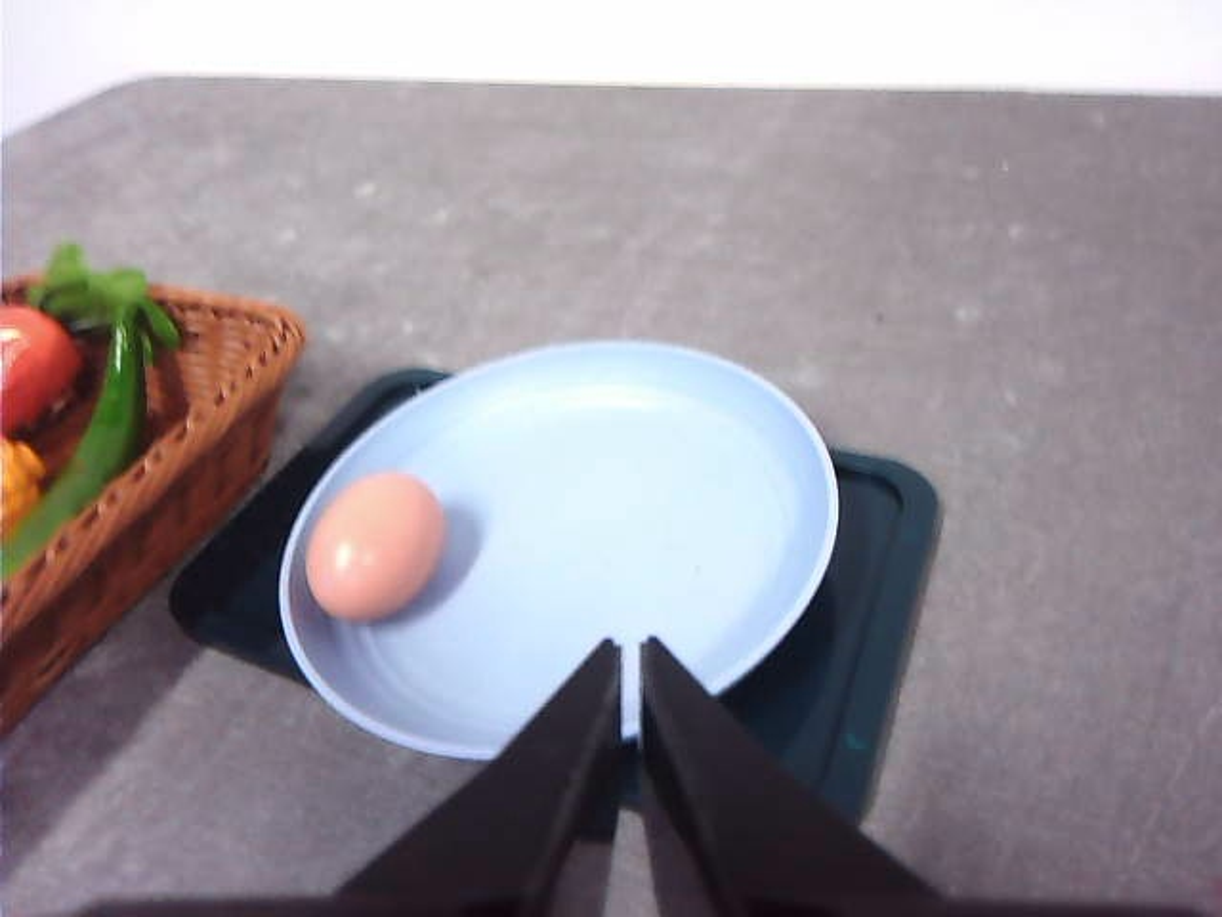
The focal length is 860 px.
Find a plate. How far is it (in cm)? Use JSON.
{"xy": [634, 491], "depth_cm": 34.1}
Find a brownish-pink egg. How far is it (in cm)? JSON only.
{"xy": [379, 535], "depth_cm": 29.5}
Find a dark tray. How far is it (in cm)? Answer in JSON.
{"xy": [816, 702], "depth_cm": 27.1}
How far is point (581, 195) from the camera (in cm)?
55.7
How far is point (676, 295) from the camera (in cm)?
46.0
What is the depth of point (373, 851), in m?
0.26
